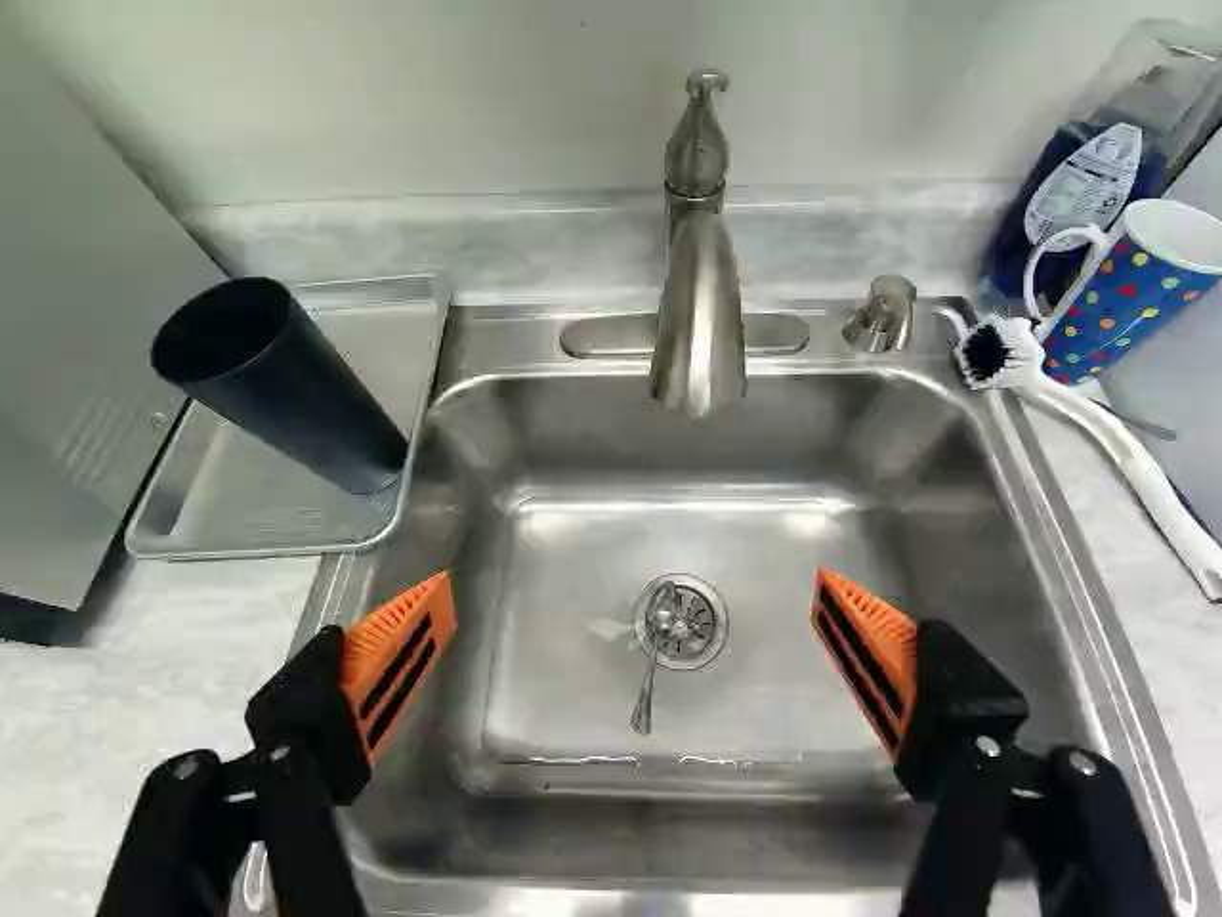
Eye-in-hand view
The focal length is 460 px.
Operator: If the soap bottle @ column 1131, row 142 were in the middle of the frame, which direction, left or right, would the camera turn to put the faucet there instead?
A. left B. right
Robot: A
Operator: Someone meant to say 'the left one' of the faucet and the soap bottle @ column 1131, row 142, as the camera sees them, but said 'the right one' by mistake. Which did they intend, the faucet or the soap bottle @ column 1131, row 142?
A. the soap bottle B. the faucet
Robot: B
